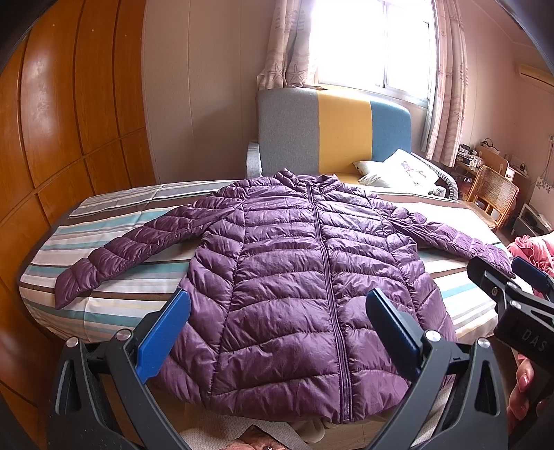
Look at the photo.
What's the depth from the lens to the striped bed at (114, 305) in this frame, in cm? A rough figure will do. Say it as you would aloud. Twenty-seven centimetres
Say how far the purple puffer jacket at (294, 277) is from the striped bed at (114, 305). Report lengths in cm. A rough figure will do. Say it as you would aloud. Thirty-one centimetres
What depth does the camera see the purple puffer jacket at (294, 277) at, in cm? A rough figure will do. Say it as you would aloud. Thirty centimetres
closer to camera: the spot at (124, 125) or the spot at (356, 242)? The spot at (356, 242)
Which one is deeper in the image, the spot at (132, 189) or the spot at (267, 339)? The spot at (132, 189)
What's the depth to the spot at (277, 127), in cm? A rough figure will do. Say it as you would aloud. One hundred sixteen centimetres
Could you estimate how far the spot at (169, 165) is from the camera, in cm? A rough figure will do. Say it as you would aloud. One hundred fifty-six centimetres
